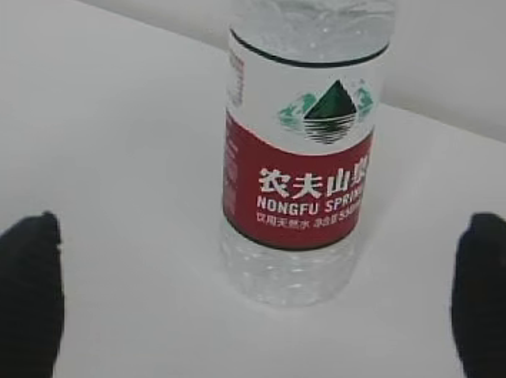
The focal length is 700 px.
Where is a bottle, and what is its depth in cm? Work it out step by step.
Position in the image: (309, 50)
Endpoints: (228, 32), (388, 46)
Size in pixels = √((388 - 228)² + (46 - 32)²) = 161 px
Physical size ≈ 6.0 cm
Distance = focal length × physical size / size in pixels = 700 × 6.0 / 161 = 26.1 cm
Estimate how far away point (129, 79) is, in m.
0.48
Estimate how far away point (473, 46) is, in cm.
44.2
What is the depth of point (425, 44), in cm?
45.9
